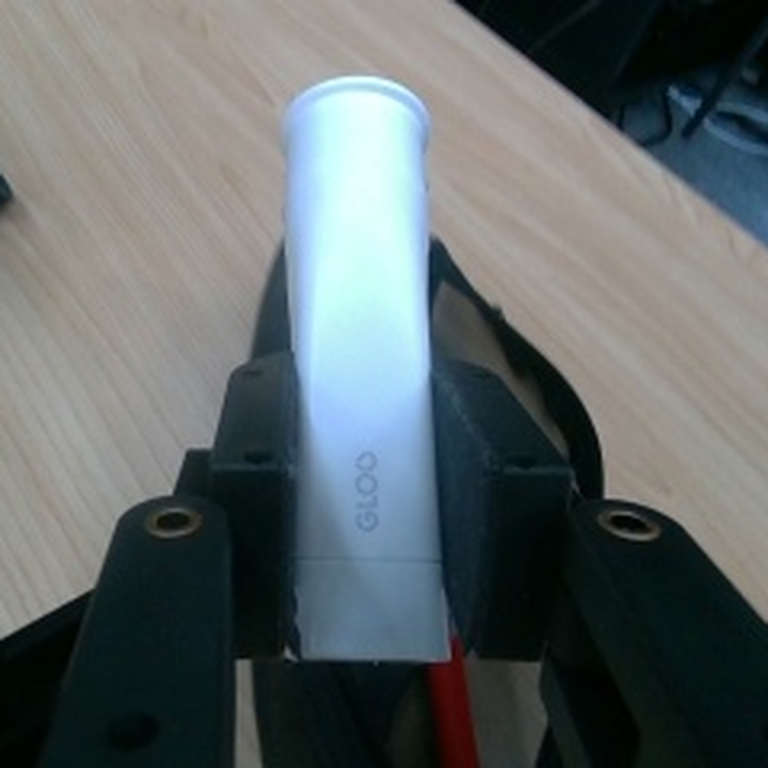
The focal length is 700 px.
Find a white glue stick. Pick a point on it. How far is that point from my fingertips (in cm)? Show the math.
Where the fingertips would meet: at (345, 423), depth ≈ 11.2 cm
White glue stick: at (353, 126), depth ≈ 10.8 cm
Forward = object depth − fingertip depth = 10.8 − 11.2 = -0.4 cm
Right of the fingertips ≈ 0.1 cm
Down from the fingertips ≈ -4.6 cm
Straight-line distance = √(forward² + right² + down²) = √((-0.4)² + 0.1² + (-4.6)²) = 4.6 cm
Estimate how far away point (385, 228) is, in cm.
10.2
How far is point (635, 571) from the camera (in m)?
0.063
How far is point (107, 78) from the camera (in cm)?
36.8
